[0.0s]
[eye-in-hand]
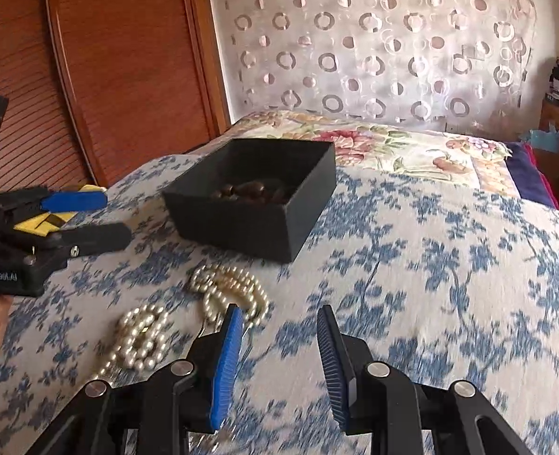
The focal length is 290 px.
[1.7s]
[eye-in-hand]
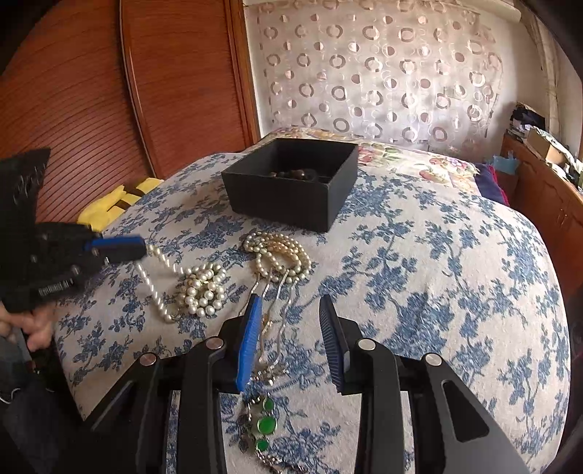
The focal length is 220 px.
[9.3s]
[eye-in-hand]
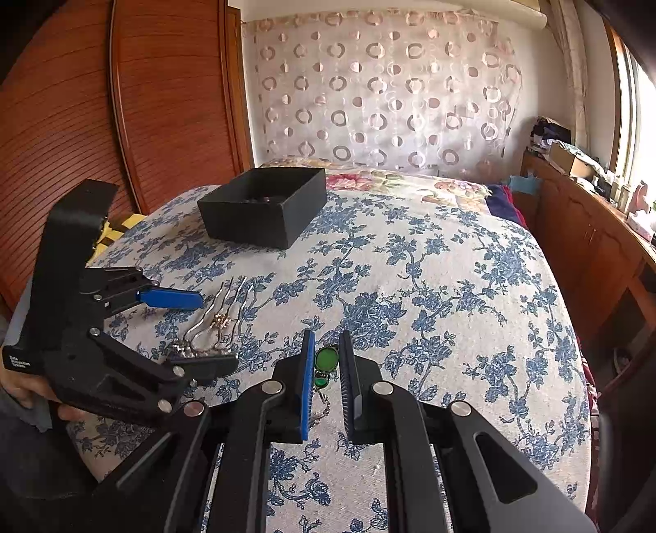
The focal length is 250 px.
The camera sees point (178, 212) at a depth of forty-one centimetres.
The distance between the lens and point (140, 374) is ten centimetres.
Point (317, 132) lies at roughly one hundred ninety-seven centimetres from the camera.
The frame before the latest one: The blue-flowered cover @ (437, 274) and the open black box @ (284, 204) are sixteen centimetres apart.
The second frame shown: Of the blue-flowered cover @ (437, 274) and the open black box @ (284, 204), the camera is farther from the open black box.
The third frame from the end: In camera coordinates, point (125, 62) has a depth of eighty-six centimetres.
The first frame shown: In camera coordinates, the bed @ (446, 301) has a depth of eighteen centimetres.
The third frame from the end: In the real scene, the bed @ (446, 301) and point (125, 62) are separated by one hundred twenty centimetres, point to point.
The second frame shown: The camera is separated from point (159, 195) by thirty-five centimetres.
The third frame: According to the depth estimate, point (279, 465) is twelve centimetres from the camera.
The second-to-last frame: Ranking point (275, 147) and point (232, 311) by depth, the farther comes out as point (275, 147).
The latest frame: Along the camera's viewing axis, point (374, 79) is one hundred fifty-four centimetres out.
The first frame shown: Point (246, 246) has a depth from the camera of twenty-four centimetres.
